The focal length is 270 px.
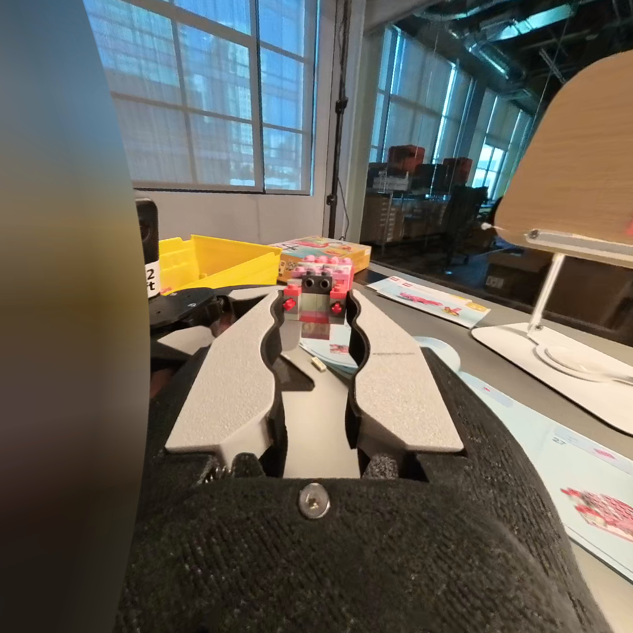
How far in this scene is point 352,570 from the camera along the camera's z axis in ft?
0.137

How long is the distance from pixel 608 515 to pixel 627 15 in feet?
19.047

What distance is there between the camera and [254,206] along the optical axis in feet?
10.477

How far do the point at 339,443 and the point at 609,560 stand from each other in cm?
19.1

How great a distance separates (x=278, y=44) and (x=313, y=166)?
1183 millimetres

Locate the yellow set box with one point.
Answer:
[328, 253]

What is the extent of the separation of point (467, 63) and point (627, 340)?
512.0cm

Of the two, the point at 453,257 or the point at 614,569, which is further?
the point at 453,257

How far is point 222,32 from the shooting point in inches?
96.78

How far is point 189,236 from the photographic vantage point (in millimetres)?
2875

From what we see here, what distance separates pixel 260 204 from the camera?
3236 mm

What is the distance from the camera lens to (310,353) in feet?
1.206

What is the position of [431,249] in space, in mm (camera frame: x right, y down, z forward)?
(1883, -1097, 4365)

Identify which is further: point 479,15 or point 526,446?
point 479,15

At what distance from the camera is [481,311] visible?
52.7cm

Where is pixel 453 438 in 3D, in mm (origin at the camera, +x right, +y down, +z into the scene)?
(33, 30, 65)

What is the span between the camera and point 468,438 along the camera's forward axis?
0.065m

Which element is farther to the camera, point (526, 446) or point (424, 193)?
point (424, 193)

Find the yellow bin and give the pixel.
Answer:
(219, 263)
